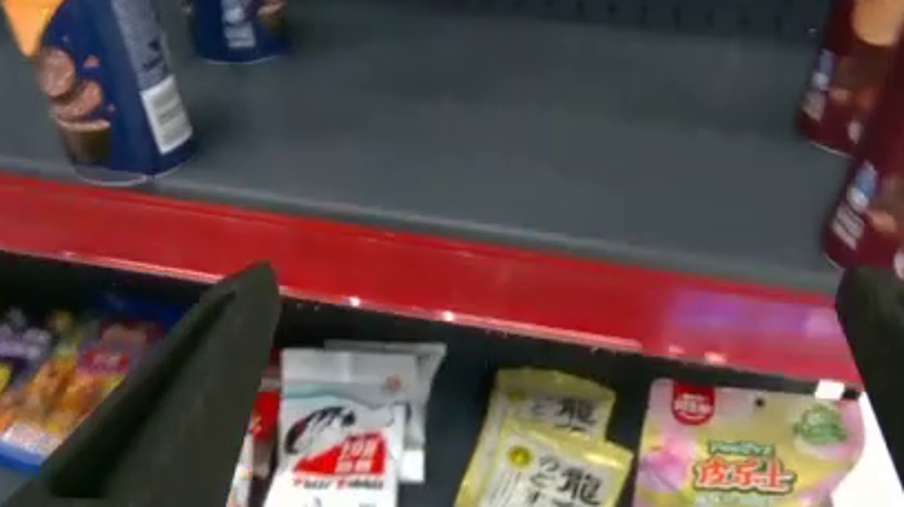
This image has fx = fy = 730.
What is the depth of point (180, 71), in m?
0.487
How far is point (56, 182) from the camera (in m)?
0.383
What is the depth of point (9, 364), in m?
0.826
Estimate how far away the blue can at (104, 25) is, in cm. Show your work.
Physical size ~ 5.8 cm
Opposite edges: (28, 58), (150, 6)
Size in the image = sqrt((150 - 28)**2 + (58 - 6)**2) = 133 px
Depth = focal length * physical size / size in the image = 730 * 5.8 / 133 = 31.8 cm
